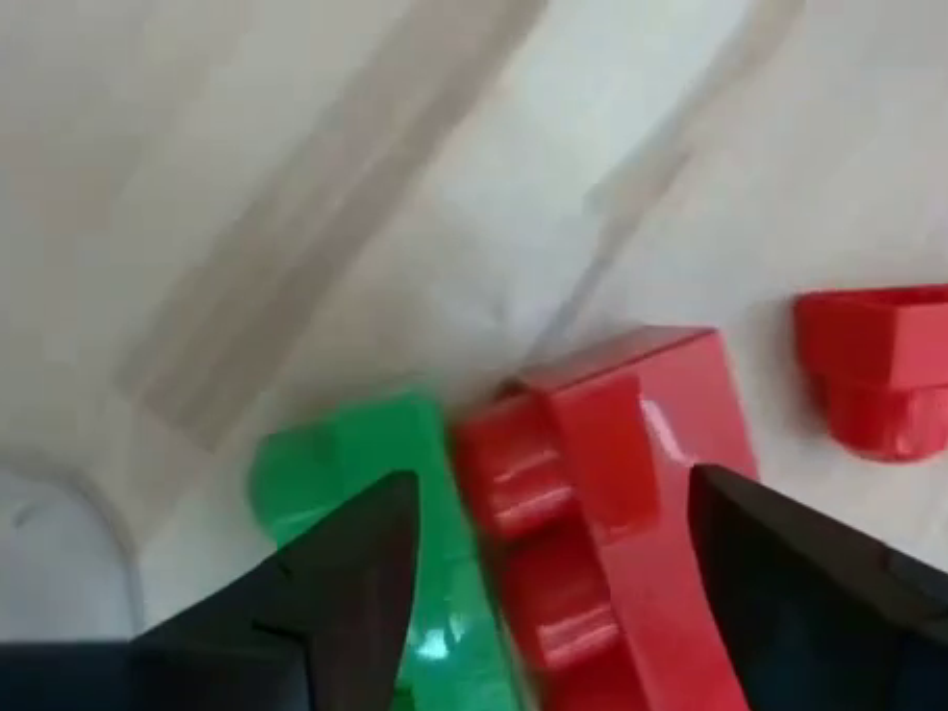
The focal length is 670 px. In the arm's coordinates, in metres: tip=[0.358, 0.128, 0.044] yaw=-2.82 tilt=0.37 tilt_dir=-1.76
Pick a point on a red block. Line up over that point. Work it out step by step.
Red block: pixel (613, 545)
Where the gripper would land: (516, 471)
Error right in the image ≈ 0.019 m
Error up in the image ≈ -0.015 m
Image right, in the arm's axes = (cos(yaw), sin(yaw)) = (cos(-2.82), sin(-2.82)) = (-0.949, -0.316)
Image up, in the arm's axes = (-sin(yaw), cos(yaw)) = (0.316, -0.949)
Move = error right × image right + error up × image up = 0.019 × (-0.949, -0.316) + (-0.015) × (0.316, -0.949) = (-0.023, 0.008) m
New position = tip + move = (0.358, 0.128) + (-0.023, 0.008) = (0.335, 0.136) m
Length of the move = √((-0.023)² + 0.008²) = 0.024 m
Lined up before moving (within 0.02 m)? 0.024 ≥ 0.02, so no
